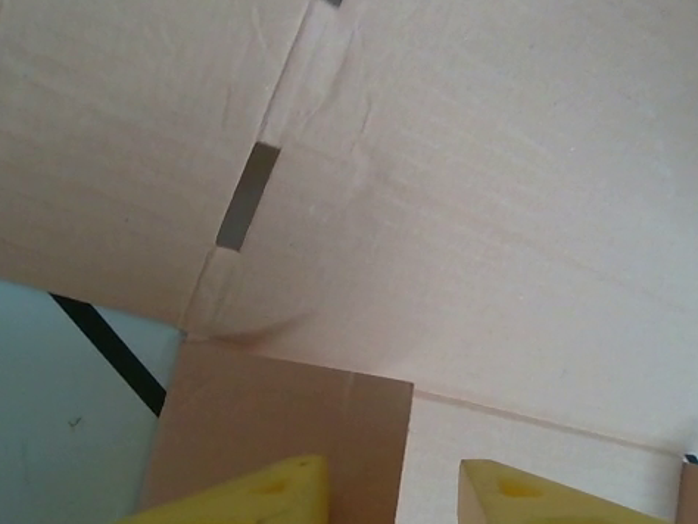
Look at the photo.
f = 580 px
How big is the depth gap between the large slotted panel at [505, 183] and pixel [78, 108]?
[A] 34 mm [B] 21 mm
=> A
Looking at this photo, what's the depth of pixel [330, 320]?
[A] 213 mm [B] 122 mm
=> B
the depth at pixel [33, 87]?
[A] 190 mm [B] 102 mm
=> B
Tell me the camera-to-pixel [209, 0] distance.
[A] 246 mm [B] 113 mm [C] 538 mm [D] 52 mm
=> B
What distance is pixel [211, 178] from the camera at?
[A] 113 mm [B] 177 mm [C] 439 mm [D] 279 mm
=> A
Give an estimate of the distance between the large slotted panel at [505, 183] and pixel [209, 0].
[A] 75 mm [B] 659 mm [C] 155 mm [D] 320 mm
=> A
